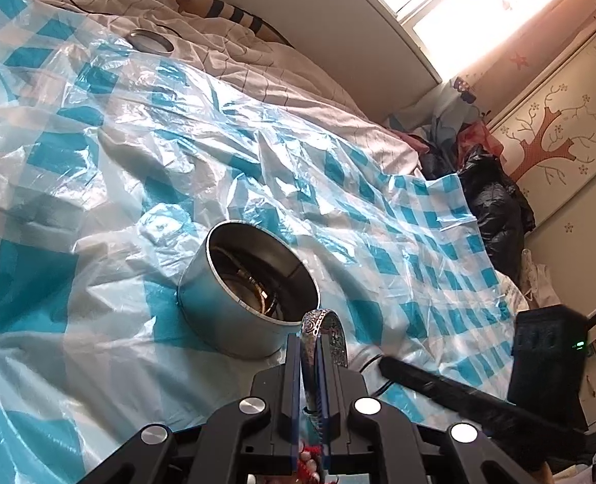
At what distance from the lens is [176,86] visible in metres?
0.420

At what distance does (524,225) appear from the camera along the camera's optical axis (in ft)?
3.541

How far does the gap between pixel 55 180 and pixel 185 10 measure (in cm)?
74.8

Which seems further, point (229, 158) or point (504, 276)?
point (504, 276)

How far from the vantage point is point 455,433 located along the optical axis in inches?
2.38

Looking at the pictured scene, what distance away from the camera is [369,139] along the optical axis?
2.845 ft

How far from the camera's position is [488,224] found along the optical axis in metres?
0.870

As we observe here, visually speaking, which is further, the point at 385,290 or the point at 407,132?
the point at 407,132

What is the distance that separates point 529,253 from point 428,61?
35.24 inches

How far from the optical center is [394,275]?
457mm

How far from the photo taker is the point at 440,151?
124.8cm

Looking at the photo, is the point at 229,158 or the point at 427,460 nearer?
the point at 427,460

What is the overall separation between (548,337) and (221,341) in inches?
9.12

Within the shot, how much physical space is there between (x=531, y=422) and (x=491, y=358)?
1.697 feet

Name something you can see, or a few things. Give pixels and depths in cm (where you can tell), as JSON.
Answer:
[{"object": "round metal tin", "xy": [229, 310], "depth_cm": 18.9}, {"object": "engraved silver bangle", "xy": [323, 328]}]

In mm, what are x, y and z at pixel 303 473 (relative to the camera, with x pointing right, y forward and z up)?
(3, 164, -148)

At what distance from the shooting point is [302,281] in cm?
26.1

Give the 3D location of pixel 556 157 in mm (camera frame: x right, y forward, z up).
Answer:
(1374, 1227, 487)
